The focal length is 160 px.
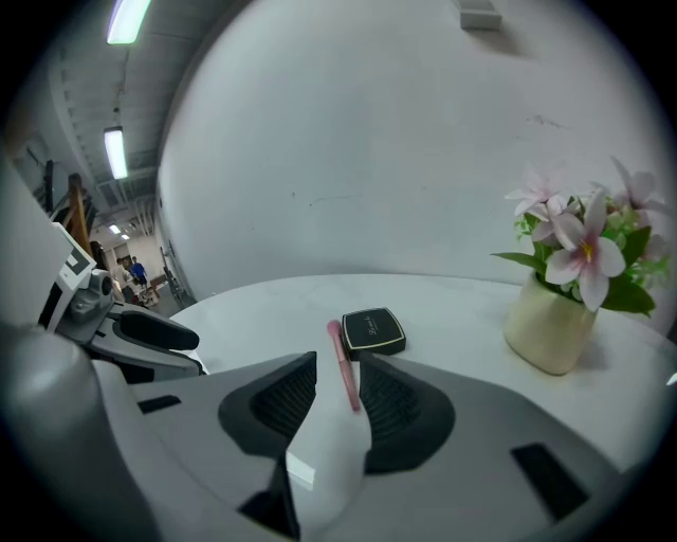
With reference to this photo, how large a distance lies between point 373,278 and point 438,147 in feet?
0.913

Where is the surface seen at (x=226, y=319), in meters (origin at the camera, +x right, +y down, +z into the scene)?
(-0.218, 0.092, 0.266)

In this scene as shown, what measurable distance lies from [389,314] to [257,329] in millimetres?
200

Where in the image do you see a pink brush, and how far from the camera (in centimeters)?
[343, 357], 15.7 centimeters

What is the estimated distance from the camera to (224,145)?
456 mm

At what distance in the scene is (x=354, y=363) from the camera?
0.503 feet

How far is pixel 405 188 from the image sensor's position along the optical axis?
0.268 meters

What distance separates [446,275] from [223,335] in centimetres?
42.4

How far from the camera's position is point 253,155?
1.337 ft

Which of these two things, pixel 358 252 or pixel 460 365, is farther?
pixel 358 252

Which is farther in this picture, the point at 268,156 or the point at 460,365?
the point at 268,156

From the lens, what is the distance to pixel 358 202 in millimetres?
323

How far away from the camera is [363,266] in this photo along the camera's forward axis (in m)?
0.371

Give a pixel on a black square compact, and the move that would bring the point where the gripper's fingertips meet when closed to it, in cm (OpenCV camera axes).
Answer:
[371,330], offset (4.3, 1.3, 6.3)

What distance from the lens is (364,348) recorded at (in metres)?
0.150

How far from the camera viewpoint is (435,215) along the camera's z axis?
0.850ft

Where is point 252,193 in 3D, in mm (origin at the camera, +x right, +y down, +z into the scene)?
(-295, -265, 471)

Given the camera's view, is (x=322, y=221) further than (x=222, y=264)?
No

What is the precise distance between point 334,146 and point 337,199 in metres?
0.119
